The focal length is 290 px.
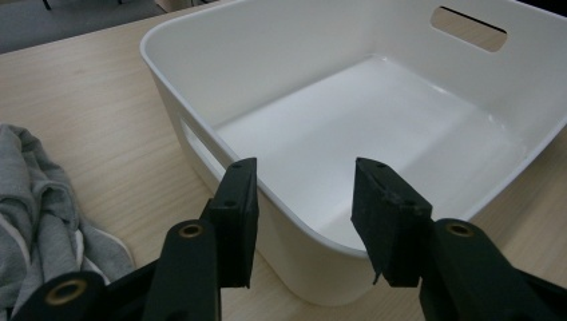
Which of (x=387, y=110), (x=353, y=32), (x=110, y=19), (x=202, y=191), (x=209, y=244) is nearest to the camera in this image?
(x=209, y=244)

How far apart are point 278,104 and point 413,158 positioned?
0.435 feet

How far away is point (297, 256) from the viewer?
4.37 inches

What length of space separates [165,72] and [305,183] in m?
0.13

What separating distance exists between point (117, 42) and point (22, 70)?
0.10 meters

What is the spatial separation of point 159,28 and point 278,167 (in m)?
0.13

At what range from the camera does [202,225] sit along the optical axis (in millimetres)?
69

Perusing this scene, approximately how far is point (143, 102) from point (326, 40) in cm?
19.6

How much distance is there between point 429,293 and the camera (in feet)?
0.22

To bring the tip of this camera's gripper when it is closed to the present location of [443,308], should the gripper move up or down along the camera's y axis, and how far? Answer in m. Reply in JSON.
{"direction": "down", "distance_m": 0.026}

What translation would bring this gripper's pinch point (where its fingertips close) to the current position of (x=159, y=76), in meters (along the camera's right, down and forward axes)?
(-0.080, -0.053, 0.050)

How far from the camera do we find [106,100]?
0.28 metres

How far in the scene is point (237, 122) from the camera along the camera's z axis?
26.5 cm

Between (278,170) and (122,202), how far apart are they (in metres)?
0.12

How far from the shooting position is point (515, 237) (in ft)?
0.68

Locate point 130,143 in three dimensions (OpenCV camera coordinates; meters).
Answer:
(-0.130, -0.014, 0.247)

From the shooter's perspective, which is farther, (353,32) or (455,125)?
(353,32)

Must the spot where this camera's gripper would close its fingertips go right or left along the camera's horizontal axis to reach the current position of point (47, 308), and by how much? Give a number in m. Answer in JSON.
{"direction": "left", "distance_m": 0.052}

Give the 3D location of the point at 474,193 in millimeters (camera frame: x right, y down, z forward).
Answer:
(150, 26, 224)

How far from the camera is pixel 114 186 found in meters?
0.22

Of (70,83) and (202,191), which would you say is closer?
(202,191)

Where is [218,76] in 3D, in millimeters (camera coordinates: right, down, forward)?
(-53, -69, 241)

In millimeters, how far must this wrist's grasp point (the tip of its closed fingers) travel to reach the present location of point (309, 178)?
118

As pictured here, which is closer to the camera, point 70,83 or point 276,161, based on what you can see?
point 276,161

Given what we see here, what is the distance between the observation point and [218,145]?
126 millimetres

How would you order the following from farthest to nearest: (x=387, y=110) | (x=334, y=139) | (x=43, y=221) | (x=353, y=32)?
(x=353, y=32), (x=387, y=110), (x=334, y=139), (x=43, y=221)

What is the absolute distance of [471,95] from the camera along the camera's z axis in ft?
0.96
